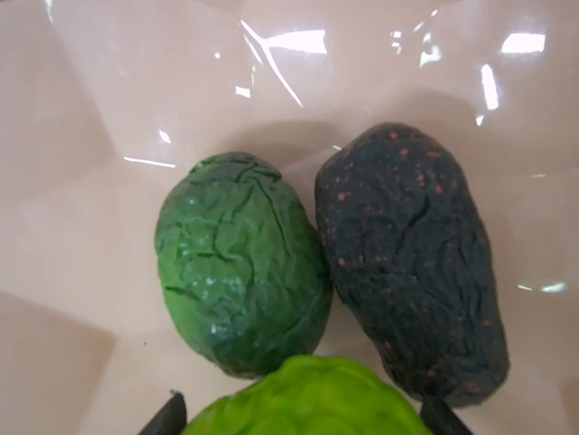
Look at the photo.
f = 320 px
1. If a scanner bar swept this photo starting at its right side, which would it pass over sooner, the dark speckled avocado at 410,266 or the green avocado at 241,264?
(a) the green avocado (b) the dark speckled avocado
b
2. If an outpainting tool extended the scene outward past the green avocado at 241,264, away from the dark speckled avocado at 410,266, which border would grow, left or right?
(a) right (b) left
b
